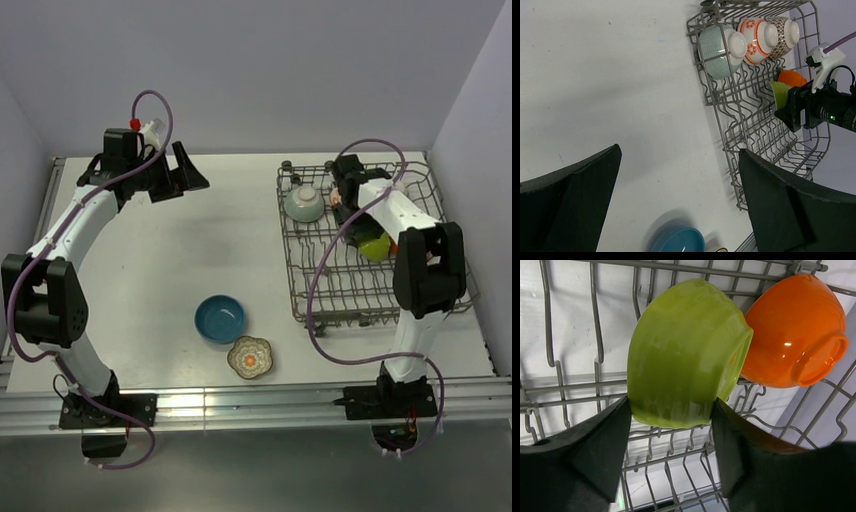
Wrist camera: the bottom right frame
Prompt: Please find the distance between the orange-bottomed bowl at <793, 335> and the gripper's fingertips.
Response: Close to 11.4 centimeters.

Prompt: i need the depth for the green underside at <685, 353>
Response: 11.8 centimeters from the camera.

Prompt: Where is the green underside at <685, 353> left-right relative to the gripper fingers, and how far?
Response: For the green underside at <685, 353>: 0.9 centimeters right.

